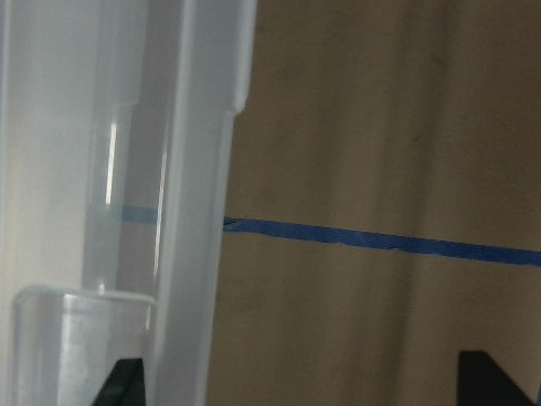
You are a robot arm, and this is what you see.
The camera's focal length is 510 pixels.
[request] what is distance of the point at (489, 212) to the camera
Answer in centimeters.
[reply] The point at (489, 212) sits about 32.2 centimetres away.
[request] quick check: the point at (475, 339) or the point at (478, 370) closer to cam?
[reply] The point at (478, 370), by the look of it.
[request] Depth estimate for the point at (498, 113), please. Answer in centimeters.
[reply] The point at (498, 113) sits about 31.0 centimetres away.
